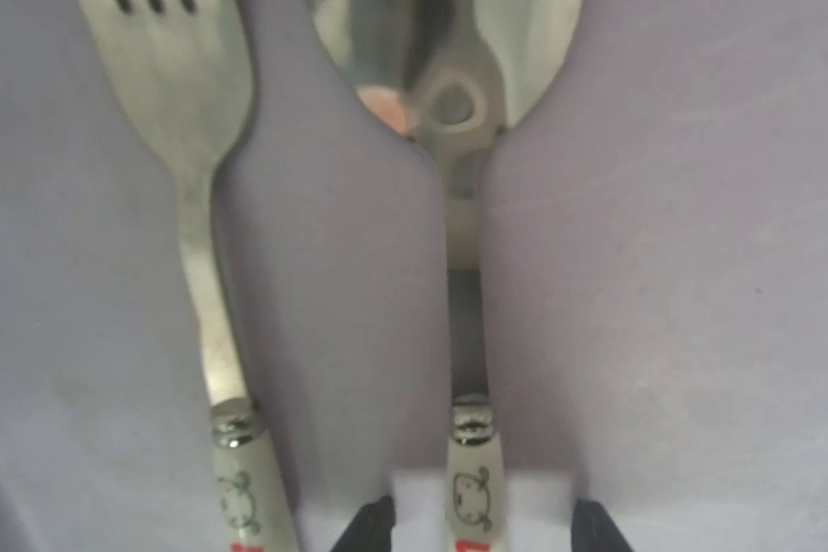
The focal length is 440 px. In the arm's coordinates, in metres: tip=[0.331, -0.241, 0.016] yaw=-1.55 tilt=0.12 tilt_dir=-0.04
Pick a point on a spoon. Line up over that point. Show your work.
Spoon: pixel (467, 308)
Where the gripper would land: (480, 525)
Error right in the picture ≈ -0.002 m
Error up in the picture ≈ 0.049 m
Picture right, in the arm's axes = (cos(yaw), sin(yaw)) = (cos(-1.55), sin(-1.55)) = (0.021, -1.000)
Picture up, in the arm's axes = (-sin(yaw), cos(yaw)) = (1.000, 0.021)
Move = error right × picture right + error up × picture up = -0.002 × (0.021, -1.000) + 0.049 × (1.000, 0.021) = (0.049, 0.003) m
New position = tip + move = (0.331, -0.241) + (0.049, 0.003) = (0.380, -0.238) m
Distance to move = √(0.049² + 0.003²) = 0.049 m
Lined up already (within 0.02 m)? 0.049 ≥ 0.02, so no
